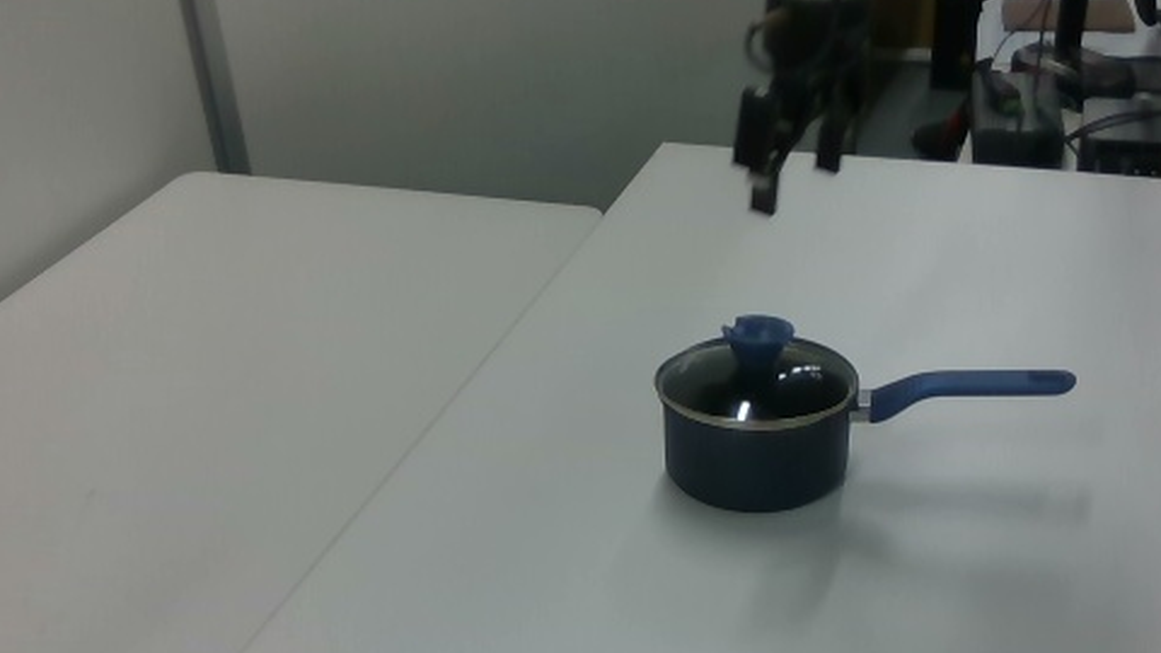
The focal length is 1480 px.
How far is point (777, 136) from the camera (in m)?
1.107
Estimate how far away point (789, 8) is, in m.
1.056
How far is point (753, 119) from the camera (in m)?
1.086
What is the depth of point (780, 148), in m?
1.105
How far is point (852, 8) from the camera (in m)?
1.047
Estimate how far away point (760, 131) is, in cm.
107.9
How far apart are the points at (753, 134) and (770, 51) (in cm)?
6.1
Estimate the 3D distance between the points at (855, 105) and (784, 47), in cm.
12.6
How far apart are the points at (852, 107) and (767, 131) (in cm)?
13.5
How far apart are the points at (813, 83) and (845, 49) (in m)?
0.041
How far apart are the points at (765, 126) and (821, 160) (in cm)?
13.7
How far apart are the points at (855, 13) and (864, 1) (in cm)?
1.2
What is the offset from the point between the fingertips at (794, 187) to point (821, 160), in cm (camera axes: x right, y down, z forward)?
2.5, -2.7, 2.3
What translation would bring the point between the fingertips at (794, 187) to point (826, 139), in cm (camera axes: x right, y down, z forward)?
2.7, -4.1, 0.9
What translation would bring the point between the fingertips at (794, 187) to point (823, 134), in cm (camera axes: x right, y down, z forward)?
2.4, -4.5, 0.8
